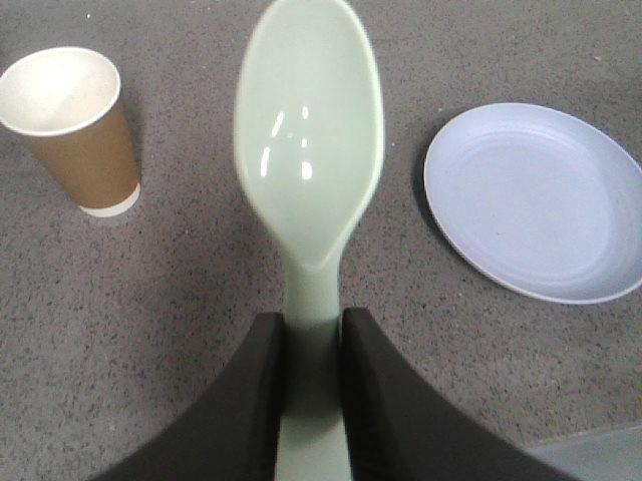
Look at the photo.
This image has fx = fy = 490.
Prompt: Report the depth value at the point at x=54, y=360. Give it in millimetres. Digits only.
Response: 386

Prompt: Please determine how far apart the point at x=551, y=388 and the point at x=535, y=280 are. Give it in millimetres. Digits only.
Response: 91

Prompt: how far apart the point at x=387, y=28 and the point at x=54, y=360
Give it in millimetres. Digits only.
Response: 513

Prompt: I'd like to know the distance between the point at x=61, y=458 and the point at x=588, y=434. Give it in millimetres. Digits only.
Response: 391

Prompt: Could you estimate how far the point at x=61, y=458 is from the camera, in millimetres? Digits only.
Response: 352

